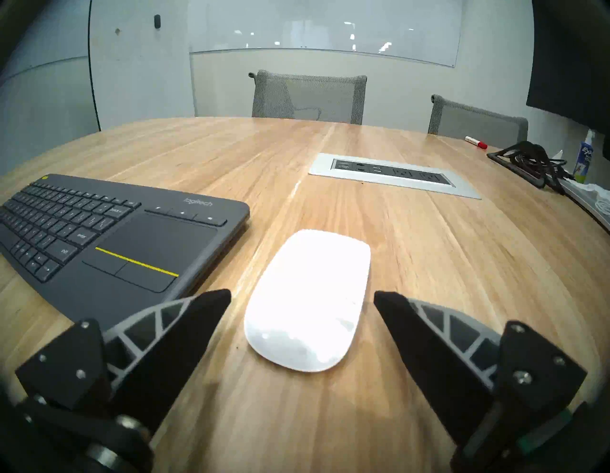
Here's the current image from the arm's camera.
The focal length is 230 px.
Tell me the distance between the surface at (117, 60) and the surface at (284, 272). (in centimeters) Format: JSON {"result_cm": 233.2}
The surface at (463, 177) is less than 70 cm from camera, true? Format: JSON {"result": true}
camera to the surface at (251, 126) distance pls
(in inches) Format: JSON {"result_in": 26.0}
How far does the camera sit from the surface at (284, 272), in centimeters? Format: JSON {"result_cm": 13.8}
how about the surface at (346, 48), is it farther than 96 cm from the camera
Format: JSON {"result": true}
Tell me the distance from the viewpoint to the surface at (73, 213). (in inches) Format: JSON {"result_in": 6.8}
